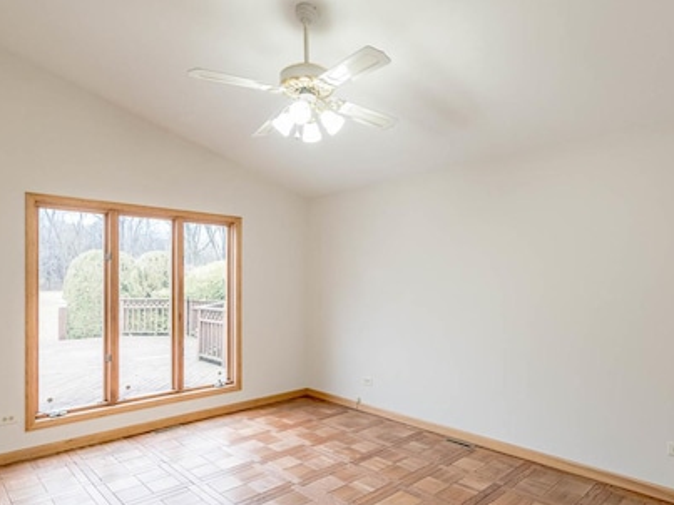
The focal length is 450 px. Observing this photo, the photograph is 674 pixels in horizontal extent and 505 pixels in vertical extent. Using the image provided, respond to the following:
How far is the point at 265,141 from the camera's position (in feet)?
14.3

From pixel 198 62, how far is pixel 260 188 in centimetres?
200

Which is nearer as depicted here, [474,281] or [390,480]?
[390,480]

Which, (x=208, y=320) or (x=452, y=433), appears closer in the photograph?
(x=452, y=433)

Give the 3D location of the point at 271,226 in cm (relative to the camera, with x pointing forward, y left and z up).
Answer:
(530, 74, 29)

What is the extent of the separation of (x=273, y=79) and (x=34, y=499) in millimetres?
3195

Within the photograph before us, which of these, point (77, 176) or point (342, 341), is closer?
point (77, 176)

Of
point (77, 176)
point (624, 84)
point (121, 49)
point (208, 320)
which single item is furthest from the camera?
point (208, 320)

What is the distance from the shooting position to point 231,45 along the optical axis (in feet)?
9.92

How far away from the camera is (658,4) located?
6.97 ft

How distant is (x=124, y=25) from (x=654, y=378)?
4.16 m

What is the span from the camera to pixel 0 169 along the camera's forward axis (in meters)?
3.61

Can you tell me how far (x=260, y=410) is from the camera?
192 inches

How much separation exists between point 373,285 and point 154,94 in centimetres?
269

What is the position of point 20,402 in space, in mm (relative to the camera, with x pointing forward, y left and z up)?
(3596, 2452, -1174)

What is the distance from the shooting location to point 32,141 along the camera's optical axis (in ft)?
12.3

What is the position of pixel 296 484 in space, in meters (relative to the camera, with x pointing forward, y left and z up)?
(3.08, 0.27, -1.60)

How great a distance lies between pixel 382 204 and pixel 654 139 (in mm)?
2462

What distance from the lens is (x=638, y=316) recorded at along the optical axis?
2.98 m

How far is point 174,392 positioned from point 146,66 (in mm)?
2941

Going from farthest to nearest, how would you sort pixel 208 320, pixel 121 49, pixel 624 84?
1. pixel 208 320
2. pixel 121 49
3. pixel 624 84

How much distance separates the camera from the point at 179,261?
4.66 m

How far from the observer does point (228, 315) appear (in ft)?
16.4
